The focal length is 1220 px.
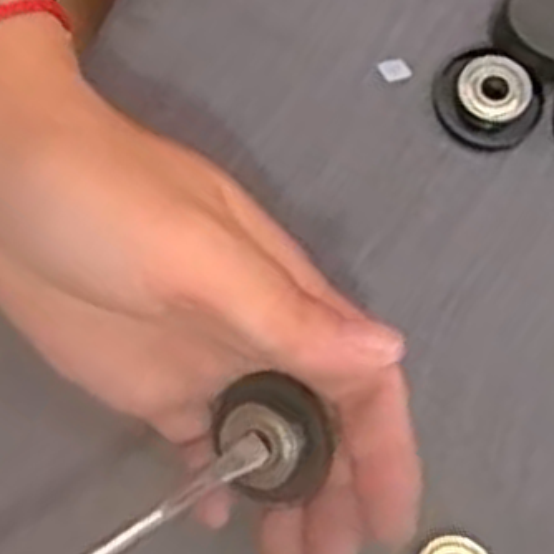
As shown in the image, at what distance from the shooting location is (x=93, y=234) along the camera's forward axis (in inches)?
10.56

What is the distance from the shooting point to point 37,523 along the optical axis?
13.36 inches

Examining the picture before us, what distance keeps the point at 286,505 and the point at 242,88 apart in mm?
134

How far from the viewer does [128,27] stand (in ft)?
1.246

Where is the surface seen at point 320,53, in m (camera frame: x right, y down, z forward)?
(0.013, -0.070, 0.383)

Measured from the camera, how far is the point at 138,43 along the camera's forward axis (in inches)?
14.95

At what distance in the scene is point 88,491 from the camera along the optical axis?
0.339 m

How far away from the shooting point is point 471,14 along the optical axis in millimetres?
391

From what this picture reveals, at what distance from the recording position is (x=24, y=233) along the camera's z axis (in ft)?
0.926

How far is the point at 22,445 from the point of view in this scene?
33.9 cm

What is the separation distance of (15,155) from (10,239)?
0.022m

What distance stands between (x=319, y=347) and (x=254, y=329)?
0.047 ft

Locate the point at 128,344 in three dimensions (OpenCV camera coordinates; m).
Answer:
(-0.038, 0.017, 0.308)

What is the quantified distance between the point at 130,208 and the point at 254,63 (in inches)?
5.02

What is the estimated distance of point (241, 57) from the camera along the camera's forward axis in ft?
1.247

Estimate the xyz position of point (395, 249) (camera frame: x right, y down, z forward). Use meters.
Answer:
(0.034, -0.008, 0.369)
